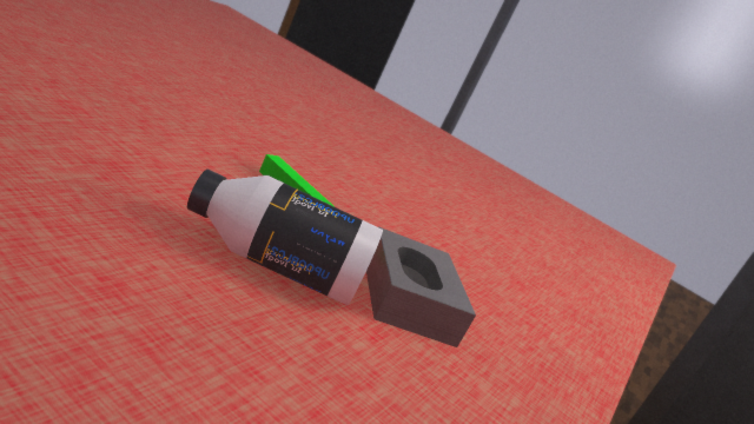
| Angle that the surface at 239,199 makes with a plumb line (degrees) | 30 |
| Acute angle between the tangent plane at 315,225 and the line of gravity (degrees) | 46 |
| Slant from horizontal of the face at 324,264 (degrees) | 86 |
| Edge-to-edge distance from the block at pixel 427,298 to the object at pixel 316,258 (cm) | 1.2 |
